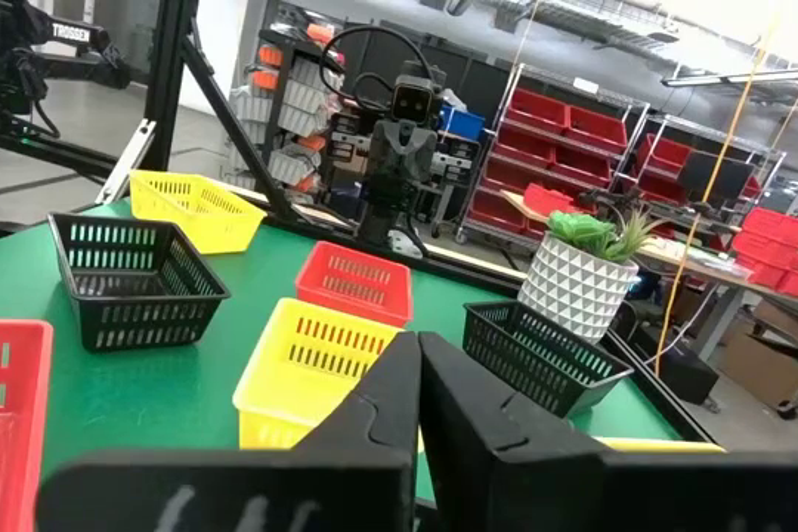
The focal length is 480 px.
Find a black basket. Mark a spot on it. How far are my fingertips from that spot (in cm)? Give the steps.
Where the fingertips would meet: pixel (416, 350), depth: about 10.9 cm
Black basket: pixel (132, 282), depth: about 44.3 cm
Forward = object depth - fingertip depth = 44.3 - 10.9 = 33.4 cm
Right of the fingertips: about -23.1 cm
Down from the fingertips: about -0.5 cm
Total distance = sqrt(forward^2 + right^2 + down^2) = sqrt(33.4^2 + (-23.1)^2 + (-0.5)^2) = 40.6 cm
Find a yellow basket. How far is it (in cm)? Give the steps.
Location: (213, 223)
Opposite edges: (130, 174), (250, 241)
Apparent size = sqrt((250 - 130)^2 + (241 - 174)^2) = 137 px
Real size: about 15.7 cm
Distance from the camera = focal length * real size / apparent size = 480 * 15.7 / 137 = 55.0 cm
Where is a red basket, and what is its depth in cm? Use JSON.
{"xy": [348, 281], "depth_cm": 55.7}
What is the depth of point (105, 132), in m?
3.852
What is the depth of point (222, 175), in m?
2.695
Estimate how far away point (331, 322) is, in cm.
39.1
